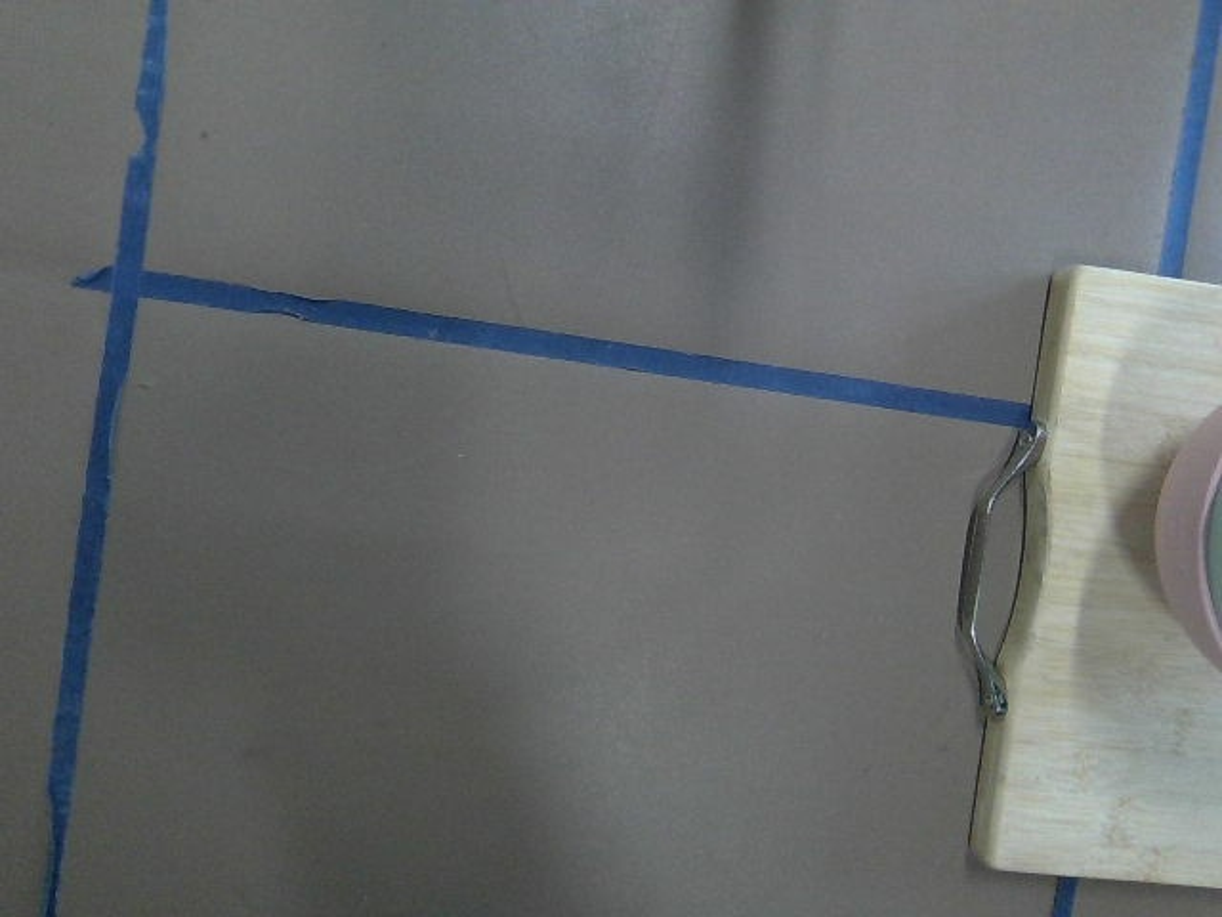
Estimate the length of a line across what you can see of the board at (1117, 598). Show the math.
Real span ≈ 23.7 cm
Opposite edges: (1095, 875), (1143, 275)
Span in the image = √((1143 − 1095)² + (875 − 275)²) = 602 px
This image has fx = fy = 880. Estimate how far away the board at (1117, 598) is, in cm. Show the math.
Distance from the camera = focal length × real span ÷ span in the image = 880 × 23.7 ÷ 602 = 34.6 cm
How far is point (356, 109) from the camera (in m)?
0.329
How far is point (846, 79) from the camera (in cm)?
34.3
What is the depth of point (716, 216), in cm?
34.1
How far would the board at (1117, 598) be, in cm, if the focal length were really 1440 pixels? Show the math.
Distance from the camera = focal length × real span ÷ span in the image = 1440 × 23.7 ÷ 602 = 56.7 cm
